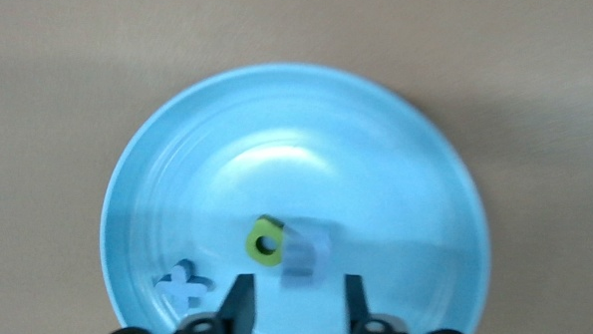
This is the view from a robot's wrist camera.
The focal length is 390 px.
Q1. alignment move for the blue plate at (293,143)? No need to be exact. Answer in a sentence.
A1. Move 0 cm left and 7 cm up to align with the blue plate at (293,143).

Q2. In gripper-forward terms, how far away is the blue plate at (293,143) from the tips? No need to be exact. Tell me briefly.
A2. Estimated 4 cm.

